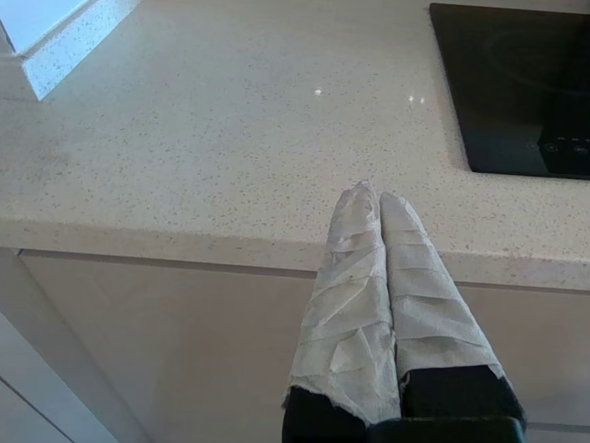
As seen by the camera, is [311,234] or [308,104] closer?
[311,234]

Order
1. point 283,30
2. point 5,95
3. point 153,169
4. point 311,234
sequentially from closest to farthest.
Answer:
point 311,234
point 153,169
point 5,95
point 283,30

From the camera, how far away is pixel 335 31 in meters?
0.645

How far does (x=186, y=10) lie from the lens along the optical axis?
27.31 inches

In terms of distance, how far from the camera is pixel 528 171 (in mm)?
415

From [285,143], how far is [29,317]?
1.331 feet

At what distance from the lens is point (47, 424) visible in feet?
2.518

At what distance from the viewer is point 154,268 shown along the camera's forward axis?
45.2 centimetres

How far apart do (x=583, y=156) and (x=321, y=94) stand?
11.52 inches

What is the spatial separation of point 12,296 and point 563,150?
25.48 inches

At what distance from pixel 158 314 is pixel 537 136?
0.461m

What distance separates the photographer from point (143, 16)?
682mm

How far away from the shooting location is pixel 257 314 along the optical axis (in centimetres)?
48.4

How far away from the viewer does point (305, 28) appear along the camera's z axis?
65.0 centimetres

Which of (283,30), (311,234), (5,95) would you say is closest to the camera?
(311,234)

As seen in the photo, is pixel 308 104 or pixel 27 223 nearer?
pixel 27 223

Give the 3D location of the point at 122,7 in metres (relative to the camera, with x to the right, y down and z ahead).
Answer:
(-0.249, -0.312, 0.671)

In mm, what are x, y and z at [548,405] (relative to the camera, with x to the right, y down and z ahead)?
(332, 241, 550)

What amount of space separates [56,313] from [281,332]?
28.6cm

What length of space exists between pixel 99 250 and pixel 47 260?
0.082 meters

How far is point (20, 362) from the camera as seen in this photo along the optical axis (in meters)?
0.679

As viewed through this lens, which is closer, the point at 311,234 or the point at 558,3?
the point at 311,234

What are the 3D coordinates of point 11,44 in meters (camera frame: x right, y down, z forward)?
(-0.306, -0.192, 0.509)
